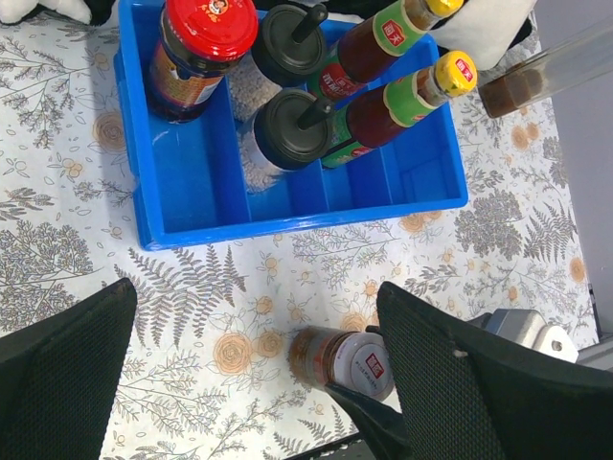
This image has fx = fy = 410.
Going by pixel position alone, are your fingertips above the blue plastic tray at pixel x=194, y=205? No.
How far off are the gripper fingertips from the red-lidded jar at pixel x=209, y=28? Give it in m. About 0.205 meters straight-line.
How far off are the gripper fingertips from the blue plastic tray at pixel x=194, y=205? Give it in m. About 0.264 meters straight-line.
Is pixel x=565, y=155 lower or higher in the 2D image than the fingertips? Pixel x=565, y=155 is higher in the 2D image.
